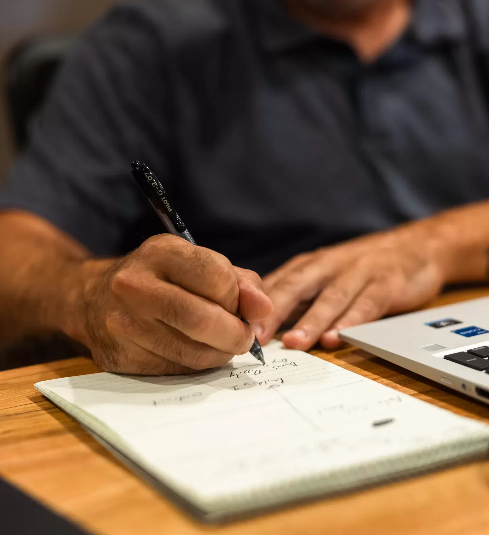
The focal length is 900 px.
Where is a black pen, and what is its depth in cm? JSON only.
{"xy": [173, 220], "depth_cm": 47.1}
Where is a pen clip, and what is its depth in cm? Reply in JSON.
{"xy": [157, 193], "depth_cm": 46.4}
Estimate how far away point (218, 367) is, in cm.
47.3
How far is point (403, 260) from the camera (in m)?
0.606
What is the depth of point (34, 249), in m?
0.663
